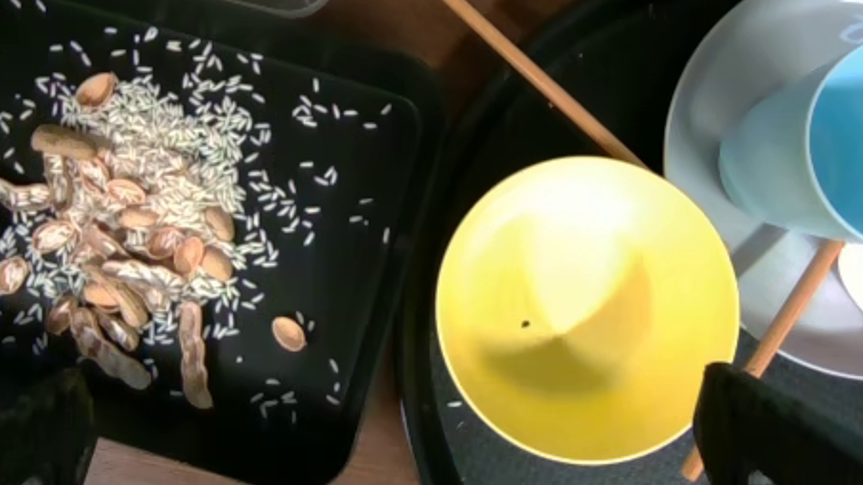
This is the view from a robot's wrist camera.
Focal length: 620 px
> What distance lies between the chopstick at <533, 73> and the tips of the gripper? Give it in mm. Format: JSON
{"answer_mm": 199}
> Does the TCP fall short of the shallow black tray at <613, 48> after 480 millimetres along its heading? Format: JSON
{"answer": false}
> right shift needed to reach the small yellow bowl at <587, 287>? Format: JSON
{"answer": true}
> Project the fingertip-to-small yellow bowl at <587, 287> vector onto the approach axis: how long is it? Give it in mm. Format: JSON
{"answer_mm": 161}
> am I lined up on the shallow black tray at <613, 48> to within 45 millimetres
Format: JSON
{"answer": false}
